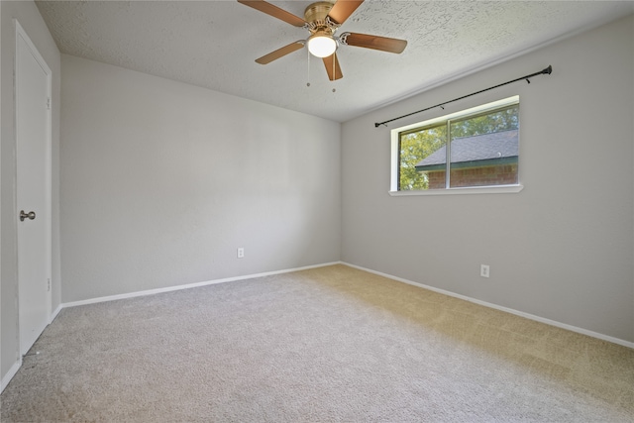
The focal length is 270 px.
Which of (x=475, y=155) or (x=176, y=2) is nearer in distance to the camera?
(x=176, y=2)

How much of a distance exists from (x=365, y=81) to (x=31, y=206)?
10.2ft

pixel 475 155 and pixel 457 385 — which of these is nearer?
pixel 457 385

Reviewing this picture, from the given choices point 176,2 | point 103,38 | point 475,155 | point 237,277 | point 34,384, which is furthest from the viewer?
point 237,277

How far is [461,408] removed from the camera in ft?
4.29

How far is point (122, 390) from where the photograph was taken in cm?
141

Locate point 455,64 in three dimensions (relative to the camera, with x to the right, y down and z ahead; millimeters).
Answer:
(1353, -1436, 2598)

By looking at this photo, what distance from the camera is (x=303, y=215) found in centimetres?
410

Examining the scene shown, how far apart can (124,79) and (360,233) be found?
3.46m

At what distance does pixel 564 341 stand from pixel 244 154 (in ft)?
11.9

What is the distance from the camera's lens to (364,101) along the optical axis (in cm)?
356

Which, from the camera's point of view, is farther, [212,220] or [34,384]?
[212,220]

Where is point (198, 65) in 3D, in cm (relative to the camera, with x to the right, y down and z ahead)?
(-119, -146, 266)

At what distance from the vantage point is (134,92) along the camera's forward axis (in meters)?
2.78

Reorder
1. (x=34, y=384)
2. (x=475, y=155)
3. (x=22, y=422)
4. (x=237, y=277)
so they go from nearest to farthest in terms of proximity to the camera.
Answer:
(x=22, y=422)
(x=34, y=384)
(x=475, y=155)
(x=237, y=277)

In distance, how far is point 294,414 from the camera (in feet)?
4.13

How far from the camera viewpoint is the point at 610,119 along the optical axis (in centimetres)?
196

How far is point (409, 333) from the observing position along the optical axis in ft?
6.80

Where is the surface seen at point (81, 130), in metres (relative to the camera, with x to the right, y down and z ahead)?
(-2.26, -0.78, 2.55)

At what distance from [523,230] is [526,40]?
5.27 feet

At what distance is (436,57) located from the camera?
248 cm

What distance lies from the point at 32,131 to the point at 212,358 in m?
2.01

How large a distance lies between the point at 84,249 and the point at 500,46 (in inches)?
167
